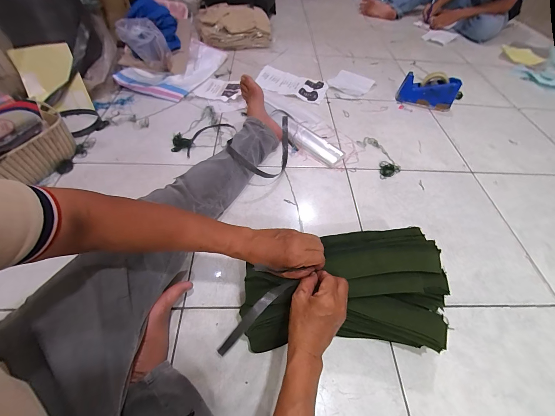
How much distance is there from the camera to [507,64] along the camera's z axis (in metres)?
1.244

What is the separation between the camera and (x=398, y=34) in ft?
4.570

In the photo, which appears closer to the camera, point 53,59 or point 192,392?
point 192,392

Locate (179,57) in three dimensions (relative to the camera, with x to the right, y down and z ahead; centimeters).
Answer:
(-40.6, -62.2, 102.0)

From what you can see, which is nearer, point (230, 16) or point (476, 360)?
point (476, 360)

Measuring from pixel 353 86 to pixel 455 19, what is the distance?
3.531 ft

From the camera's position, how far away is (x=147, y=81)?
96.7 cm

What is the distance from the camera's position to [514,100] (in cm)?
106.6

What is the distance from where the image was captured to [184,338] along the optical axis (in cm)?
45.7

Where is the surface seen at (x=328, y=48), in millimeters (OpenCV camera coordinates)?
(261, -822, 1273)

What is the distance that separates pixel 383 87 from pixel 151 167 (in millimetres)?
957

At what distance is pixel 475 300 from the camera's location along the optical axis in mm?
527

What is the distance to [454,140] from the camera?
84.3cm

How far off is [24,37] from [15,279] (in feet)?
2.619

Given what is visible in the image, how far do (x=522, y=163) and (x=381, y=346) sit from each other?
80.4cm

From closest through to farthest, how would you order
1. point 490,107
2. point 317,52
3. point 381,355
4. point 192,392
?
point 192,392 → point 381,355 → point 490,107 → point 317,52

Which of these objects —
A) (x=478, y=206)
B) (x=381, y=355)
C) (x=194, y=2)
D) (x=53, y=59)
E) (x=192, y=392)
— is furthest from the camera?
(x=194, y=2)

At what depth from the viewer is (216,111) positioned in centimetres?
88.4

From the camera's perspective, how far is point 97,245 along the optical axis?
0.319m

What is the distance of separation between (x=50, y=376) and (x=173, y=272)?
0.197 meters

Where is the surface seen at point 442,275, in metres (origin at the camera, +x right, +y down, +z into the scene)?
(0.302, 0.124, 0.452)

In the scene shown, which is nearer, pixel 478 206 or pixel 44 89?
pixel 478 206

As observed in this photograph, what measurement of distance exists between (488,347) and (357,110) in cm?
80.4
